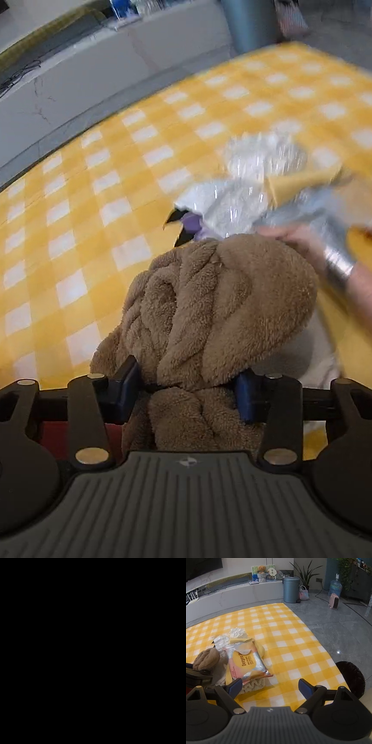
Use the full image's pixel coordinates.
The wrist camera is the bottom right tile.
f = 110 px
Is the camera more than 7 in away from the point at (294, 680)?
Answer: Yes
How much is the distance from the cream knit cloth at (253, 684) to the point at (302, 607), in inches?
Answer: 57.3 in
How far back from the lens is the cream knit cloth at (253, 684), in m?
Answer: About 0.219 m.
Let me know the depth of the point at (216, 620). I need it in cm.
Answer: Estimated at 45.4 cm.
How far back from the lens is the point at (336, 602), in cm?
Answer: 139.7 cm or so.
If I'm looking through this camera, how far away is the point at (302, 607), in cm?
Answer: Looks like 143.2 cm.
